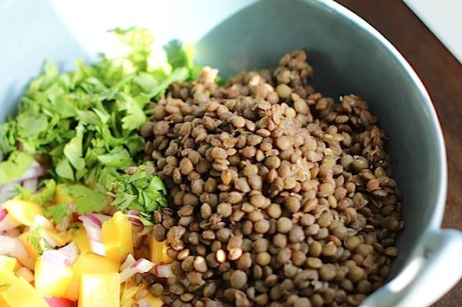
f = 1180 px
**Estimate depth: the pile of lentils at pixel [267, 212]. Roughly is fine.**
39 centimetres

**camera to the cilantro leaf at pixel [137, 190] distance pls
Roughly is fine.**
41 centimetres

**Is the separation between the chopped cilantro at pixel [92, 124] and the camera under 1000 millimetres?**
Yes

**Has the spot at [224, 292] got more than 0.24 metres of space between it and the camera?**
Yes

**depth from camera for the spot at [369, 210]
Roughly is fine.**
39 centimetres

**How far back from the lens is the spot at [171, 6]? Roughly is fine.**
45 centimetres

